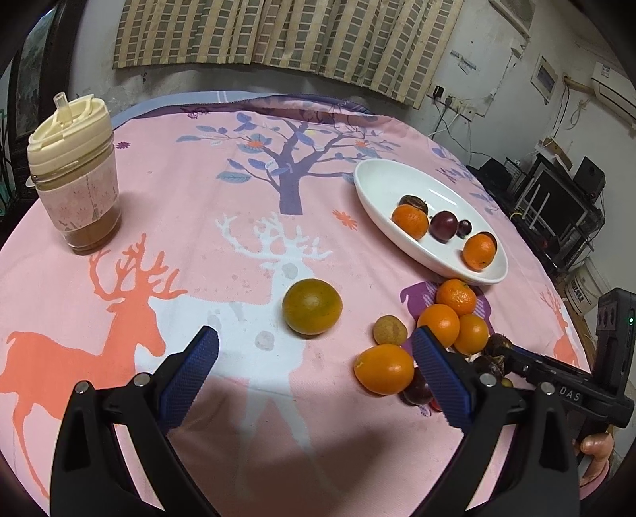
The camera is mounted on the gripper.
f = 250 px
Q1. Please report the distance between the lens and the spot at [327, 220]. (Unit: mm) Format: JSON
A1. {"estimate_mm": 257}

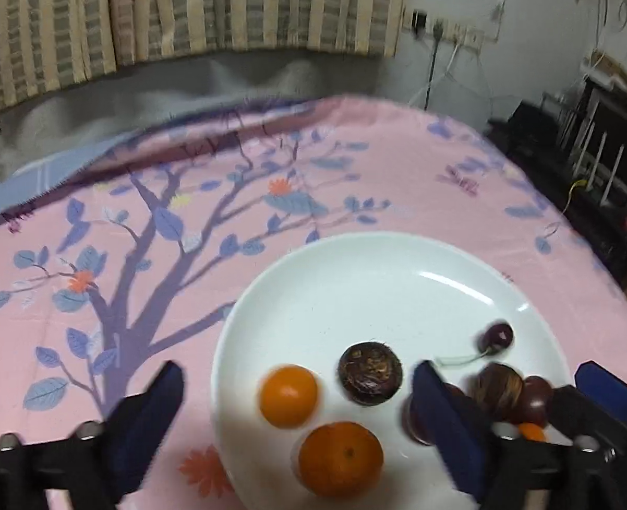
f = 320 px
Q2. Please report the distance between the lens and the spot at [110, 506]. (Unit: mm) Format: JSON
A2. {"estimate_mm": 39}

